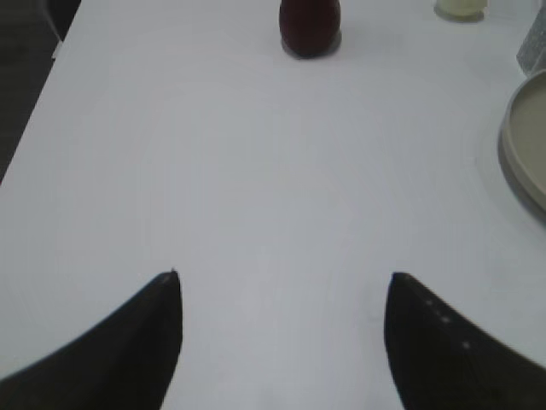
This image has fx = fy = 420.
- In the approach direction, what's the distance between the fingertips and the plate seen at (521,141)?
a) 293 mm
b) 165 mm
c) 93 mm
- a)
- how far is the plate seen at (521,141) off the gripper centerline, left or right?
a) 230 mm left
b) 230 mm right
- b)
